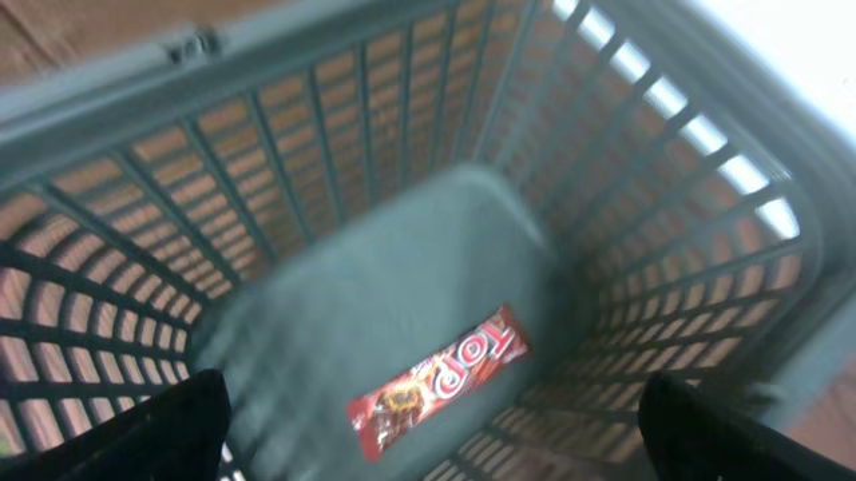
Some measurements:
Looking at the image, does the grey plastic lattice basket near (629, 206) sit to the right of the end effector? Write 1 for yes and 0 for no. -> 1
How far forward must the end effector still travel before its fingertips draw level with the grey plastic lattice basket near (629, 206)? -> Looks like 265 millimeters.
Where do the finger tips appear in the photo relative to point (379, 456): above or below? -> In the photo, the finger tips are above point (379, 456).
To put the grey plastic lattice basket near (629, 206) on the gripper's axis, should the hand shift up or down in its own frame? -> Move down.
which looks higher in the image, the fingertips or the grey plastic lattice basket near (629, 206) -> In the image, the grey plastic lattice basket near (629, 206) appears higher than the fingertips.
